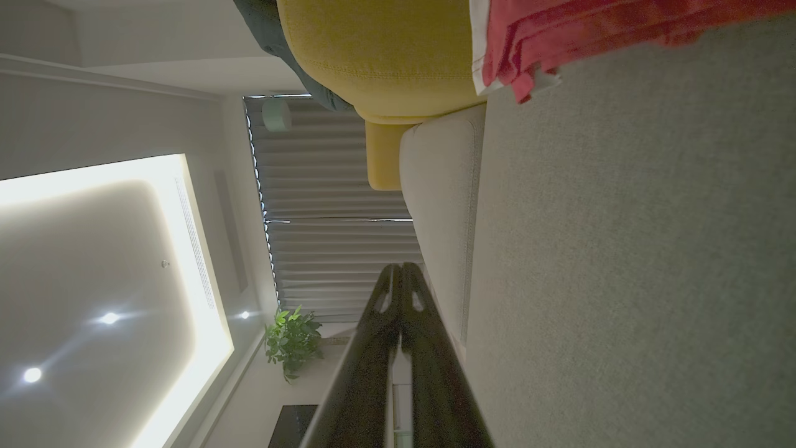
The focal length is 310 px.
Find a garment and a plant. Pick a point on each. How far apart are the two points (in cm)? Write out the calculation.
Garment: pixel (272, 38), depth ≈ 97.3 cm
Plant: pixel (294, 336), depth ≈ 360.2 cm
Difference across the image ≈ 190.3 cm
Depth difference = 360.2 − 97.3 = 262.9 cm
Total distance = √(difference across the image² + depth difference²) = √(190.3² + 262.9²) = 324.5 cm
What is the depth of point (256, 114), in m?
3.517
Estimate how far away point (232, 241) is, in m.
3.808
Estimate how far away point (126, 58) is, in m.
1.589
